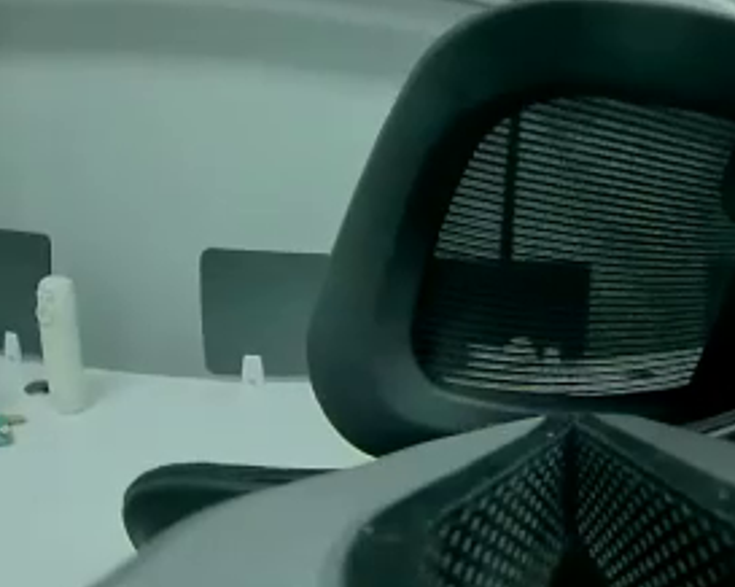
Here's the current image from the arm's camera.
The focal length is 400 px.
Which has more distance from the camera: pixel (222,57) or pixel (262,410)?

pixel (222,57)

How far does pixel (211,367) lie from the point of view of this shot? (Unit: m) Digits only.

0.847

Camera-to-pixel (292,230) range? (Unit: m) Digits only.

1.057

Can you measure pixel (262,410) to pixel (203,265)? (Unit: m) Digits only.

0.282

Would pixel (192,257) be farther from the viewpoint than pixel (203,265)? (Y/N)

Y

